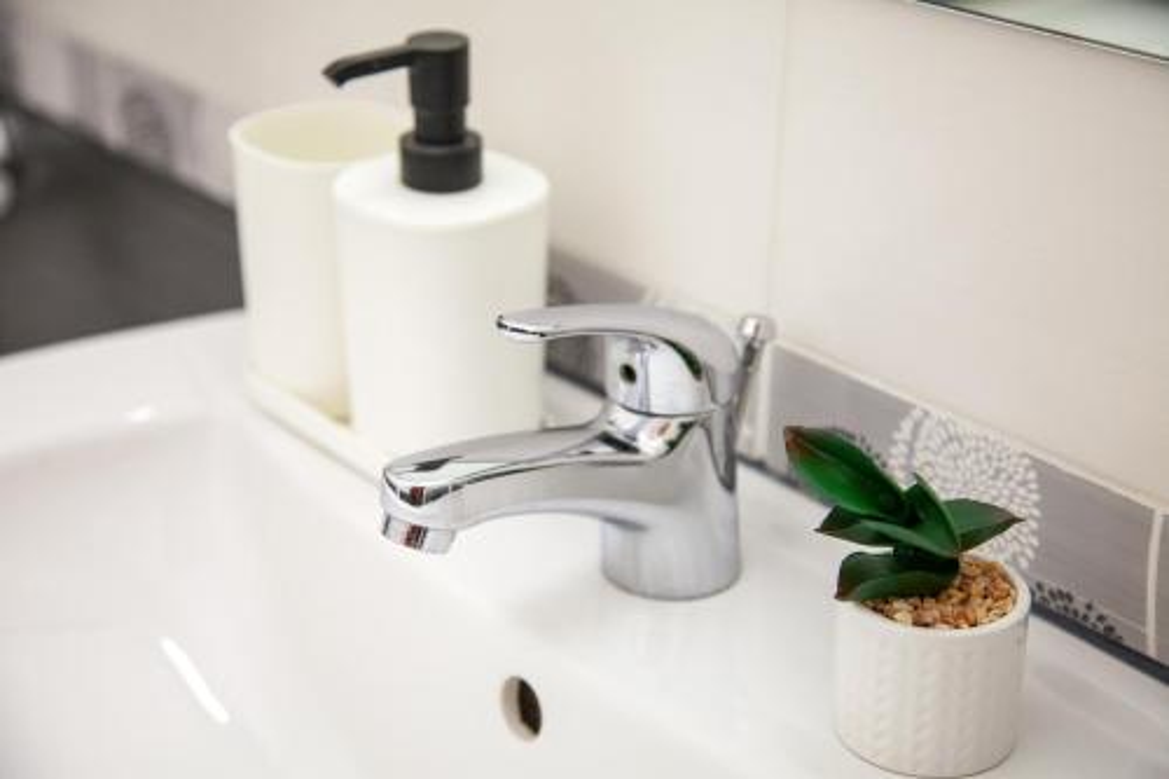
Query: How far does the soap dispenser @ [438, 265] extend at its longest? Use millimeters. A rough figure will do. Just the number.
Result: 160
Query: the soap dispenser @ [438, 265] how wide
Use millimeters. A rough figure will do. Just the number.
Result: 81
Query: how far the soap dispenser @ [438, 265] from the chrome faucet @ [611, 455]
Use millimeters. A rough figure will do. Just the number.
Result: 107
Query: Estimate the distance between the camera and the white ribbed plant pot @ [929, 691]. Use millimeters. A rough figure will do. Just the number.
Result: 916
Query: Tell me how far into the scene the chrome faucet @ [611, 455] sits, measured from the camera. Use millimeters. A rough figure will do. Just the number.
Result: 1003
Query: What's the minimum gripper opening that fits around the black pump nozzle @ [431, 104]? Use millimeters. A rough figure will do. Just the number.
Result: 60
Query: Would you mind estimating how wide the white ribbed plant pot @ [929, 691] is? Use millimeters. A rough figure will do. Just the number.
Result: 63
